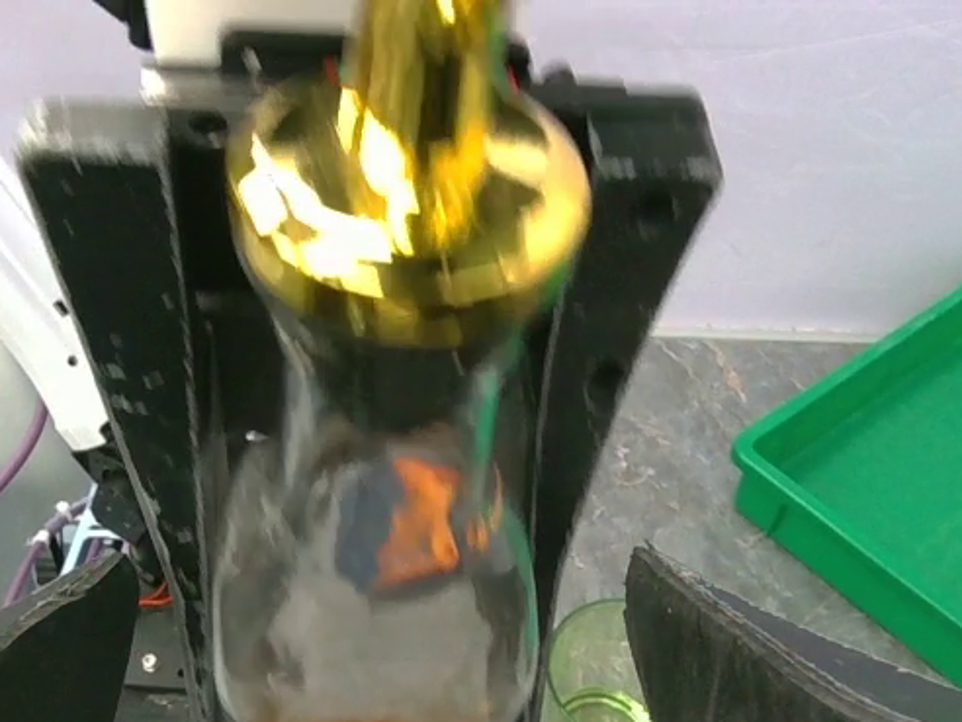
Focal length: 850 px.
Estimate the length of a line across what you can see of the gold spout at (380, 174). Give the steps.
Actual span ≈ 3.4 cm
Edges: (229, 174), (583, 174)
Apparent span = 583 - 229 = 354 px
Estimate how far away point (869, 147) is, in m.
0.639
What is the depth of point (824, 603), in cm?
53.8
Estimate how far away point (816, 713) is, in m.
0.083
